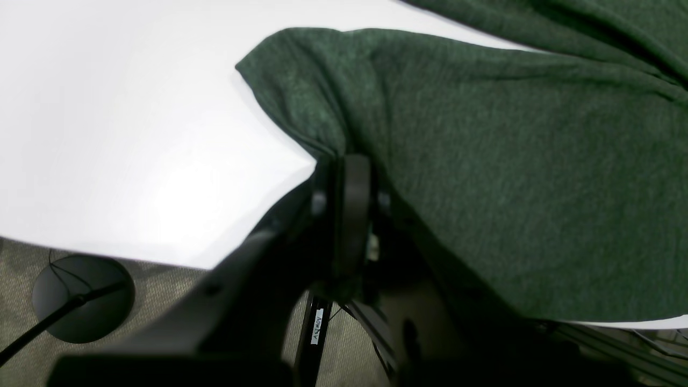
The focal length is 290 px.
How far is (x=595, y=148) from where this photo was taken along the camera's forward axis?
0.560 ft

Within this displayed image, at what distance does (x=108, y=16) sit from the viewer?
0.108 m

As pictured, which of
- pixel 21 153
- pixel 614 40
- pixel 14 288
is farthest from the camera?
pixel 14 288

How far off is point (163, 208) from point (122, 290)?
771 millimetres

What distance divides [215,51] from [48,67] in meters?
0.058

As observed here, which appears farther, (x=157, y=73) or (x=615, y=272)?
(x=615, y=272)

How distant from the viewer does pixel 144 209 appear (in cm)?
11.2

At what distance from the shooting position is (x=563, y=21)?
155 mm

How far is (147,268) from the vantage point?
2.368 feet

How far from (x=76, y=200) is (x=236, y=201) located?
0.055 m

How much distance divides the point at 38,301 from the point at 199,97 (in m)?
0.877

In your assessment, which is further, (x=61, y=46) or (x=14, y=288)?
(x=14, y=288)

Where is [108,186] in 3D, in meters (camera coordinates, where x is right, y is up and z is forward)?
(-0.091, 0.004, 0.109)

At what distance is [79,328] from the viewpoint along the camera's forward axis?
0.667 meters

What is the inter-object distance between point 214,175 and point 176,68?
0.145ft

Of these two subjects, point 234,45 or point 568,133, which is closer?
point 234,45

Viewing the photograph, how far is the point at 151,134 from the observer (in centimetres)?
11.2

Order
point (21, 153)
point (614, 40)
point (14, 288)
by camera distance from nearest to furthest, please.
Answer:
point (21, 153) < point (614, 40) < point (14, 288)

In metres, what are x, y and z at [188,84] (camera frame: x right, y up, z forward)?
(-0.064, 0.045, 0.116)

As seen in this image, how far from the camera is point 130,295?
0.702m

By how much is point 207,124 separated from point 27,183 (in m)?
0.064

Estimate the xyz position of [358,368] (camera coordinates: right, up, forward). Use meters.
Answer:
(0.027, -0.507, 0.859)

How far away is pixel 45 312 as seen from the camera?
0.648m
